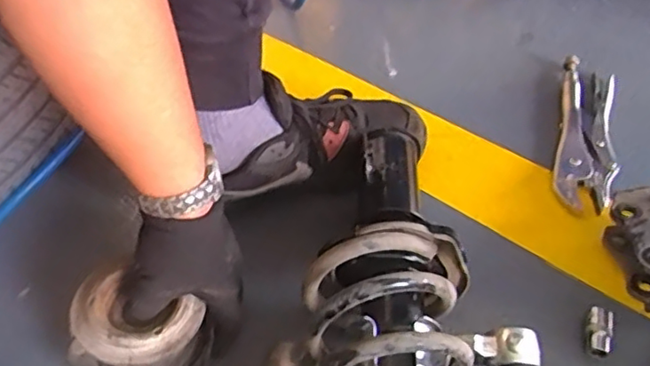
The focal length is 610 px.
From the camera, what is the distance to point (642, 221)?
53.4 centimetres

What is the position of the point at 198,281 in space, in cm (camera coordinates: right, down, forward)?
(-9.6, 7.5, 46.1)

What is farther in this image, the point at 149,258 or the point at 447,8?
the point at 447,8

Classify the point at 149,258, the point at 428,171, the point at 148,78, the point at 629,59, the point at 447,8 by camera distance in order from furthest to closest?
1. the point at 447,8
2. the point at 629,59
3. the point at 428,171
4. the point at 149,258
5. the point at 148,78

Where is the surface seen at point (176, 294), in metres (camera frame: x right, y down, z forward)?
(-0.113, 0.085, 0.461)

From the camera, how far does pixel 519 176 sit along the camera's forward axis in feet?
2.120

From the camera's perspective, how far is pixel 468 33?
2.701ft

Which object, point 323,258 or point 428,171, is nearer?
point 323,258

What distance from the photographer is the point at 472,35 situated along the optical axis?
822 mm

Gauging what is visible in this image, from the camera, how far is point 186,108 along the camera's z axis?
40.5 centimetres

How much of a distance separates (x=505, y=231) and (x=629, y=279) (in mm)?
116

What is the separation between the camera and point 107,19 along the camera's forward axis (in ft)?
1.071

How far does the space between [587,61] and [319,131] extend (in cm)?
39.3

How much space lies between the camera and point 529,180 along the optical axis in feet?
2.100

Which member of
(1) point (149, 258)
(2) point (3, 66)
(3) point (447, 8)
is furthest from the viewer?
(3) point (447, 8)

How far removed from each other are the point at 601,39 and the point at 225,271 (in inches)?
23.54

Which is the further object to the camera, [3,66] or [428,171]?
[428,171]

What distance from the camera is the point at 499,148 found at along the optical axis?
2.207 ft

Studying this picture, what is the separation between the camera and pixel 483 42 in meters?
0.809

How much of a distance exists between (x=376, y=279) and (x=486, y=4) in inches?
22.01

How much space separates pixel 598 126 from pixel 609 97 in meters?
0.049

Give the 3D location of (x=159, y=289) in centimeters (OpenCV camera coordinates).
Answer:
(-12.5, 8.0, 45.8)

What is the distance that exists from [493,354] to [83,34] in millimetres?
342
